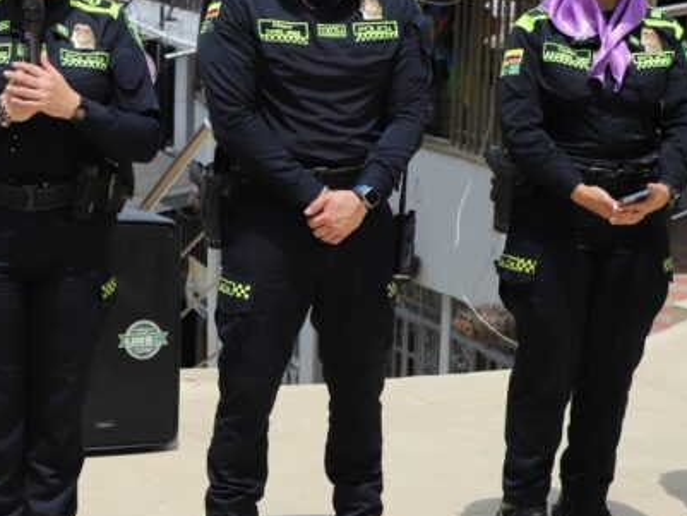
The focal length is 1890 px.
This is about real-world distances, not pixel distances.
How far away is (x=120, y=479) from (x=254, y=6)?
2020 millimetres

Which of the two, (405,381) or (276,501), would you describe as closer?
(276,501)

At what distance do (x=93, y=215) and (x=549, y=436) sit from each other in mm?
1623

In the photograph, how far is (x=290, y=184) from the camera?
4.87m

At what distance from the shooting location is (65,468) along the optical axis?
4.89m

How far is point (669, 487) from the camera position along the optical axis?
21.4 feet

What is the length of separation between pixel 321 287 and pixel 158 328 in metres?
1.65

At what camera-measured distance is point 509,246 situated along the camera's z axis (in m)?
5.51

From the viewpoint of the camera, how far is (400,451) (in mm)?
6779

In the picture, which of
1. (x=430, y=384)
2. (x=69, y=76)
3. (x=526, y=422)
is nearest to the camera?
(x=69, y=76)

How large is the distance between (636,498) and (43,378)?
2375 millimetres

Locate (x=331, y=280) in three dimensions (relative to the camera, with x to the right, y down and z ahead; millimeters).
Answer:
(-33, 60, 5093)

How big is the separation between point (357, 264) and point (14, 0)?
3.77 ft

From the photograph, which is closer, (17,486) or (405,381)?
(17,486)

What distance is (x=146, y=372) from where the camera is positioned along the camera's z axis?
6614 millimetres

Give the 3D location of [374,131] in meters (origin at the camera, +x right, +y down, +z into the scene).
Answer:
(0.08, -0.34, 5.05)

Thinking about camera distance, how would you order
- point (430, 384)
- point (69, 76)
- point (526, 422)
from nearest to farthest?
point (69, 76), point (526, 422), point (430, 384)

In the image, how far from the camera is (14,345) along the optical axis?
476 centimetres

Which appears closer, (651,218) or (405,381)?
(651,218)

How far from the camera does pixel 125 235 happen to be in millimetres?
6558

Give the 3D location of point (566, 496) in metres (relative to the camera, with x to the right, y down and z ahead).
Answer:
(0.66, 0.71, 5.79)

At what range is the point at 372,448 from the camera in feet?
17.3

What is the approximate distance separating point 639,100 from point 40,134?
174 centimetres
